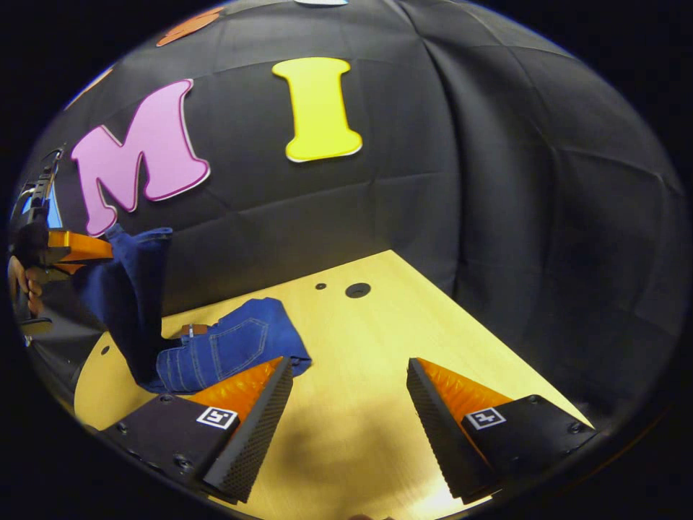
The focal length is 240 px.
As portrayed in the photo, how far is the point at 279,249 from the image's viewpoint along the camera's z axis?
1.703 feet

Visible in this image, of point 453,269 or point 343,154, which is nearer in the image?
point 343,154

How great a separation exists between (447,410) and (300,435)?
0.769 feet

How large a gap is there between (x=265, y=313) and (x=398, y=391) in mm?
279

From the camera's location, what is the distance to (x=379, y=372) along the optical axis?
28.0 centimetres

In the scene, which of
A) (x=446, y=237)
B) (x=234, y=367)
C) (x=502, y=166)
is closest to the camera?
(x=234, y=367)

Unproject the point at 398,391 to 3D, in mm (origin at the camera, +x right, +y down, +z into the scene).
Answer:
(66, 187, 243)

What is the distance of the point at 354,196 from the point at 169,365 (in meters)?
0.570

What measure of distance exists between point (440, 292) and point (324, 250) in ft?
0.968

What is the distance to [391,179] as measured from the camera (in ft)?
1.696

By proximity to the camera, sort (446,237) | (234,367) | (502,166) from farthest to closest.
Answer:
(446,237) > (502,166) > (234,367)

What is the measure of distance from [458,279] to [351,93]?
658mm

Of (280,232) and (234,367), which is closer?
(234,367)

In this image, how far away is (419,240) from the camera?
2.018 feet

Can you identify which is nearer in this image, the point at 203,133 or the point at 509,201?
the point at 203,133

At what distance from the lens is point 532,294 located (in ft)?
1.553

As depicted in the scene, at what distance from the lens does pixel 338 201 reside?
0.506 metres

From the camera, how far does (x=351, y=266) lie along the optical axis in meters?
0.585

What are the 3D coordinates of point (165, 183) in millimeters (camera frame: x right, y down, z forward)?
(-365, -180, 335)

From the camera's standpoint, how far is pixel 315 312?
17.54 inches

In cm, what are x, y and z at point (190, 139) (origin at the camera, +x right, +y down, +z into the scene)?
(-30.6, -27.4, 31.8)

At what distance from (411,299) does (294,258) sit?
291mm

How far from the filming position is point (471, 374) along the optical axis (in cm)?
22.8
